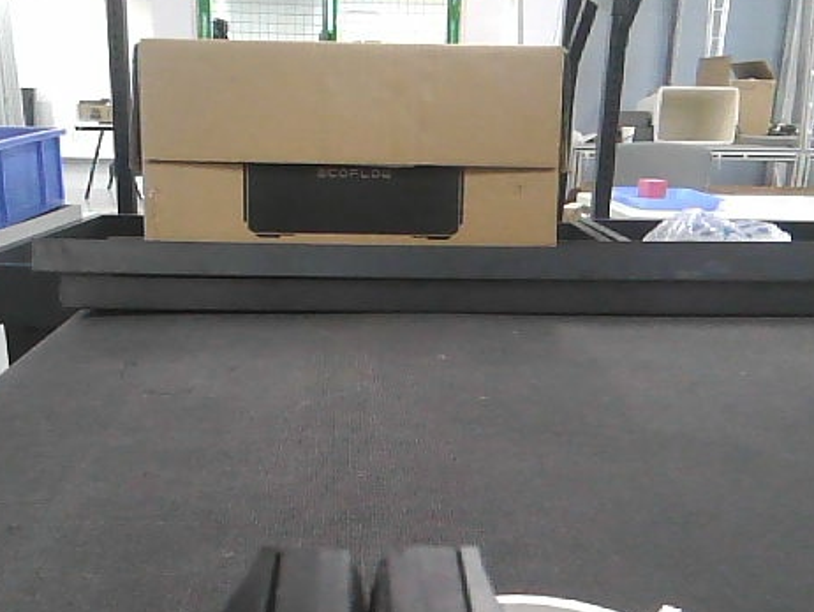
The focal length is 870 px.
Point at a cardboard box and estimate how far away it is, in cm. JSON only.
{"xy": [323, 141], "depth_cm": 92.7}
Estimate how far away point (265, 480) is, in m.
0.550
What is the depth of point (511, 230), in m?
0.955
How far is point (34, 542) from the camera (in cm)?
47.5
